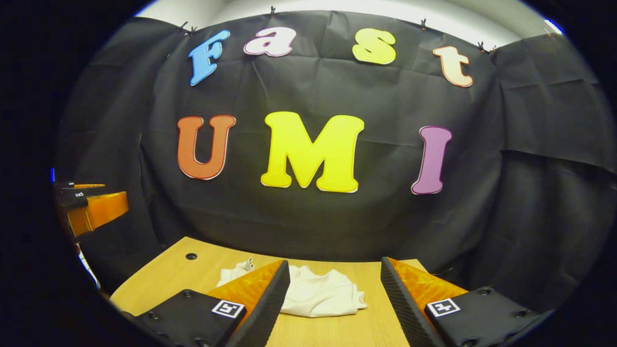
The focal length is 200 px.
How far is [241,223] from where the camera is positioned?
77.1 centimetres

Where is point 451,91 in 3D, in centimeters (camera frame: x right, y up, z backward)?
(61.1, 42.7, -58.7)

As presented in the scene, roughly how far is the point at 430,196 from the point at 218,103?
0.999 m

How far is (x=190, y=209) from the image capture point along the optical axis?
79.6 centimetres

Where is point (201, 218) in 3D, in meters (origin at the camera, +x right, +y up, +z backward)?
(-0.524, -0.238, -0.794)

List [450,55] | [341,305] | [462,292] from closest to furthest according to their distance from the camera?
1. [462,292]
2. [341,305]
3. [450,55]

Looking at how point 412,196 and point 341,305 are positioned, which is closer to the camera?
point 341,305

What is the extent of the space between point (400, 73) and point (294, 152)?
0.576 meters

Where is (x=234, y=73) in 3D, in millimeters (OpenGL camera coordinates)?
(-333, 476, -666)

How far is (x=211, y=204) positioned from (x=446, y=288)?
880mm

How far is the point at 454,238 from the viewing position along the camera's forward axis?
2.118ft

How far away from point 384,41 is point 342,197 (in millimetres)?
821

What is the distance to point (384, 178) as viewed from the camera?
67.8 cm

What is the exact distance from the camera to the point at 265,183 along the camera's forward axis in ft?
2.402

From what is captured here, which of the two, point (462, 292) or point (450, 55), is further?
point (450, 55)

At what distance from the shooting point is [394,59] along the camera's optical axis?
61.9 centimetres

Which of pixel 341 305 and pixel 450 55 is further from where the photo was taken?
pixel 450 55

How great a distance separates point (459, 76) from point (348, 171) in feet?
2.515

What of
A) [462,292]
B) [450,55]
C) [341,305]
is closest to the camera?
[462,292]

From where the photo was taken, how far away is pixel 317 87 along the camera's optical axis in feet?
2.205

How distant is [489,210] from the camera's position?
569 millimetres

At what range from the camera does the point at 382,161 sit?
2.216 feet

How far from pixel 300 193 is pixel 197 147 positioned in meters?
0.516
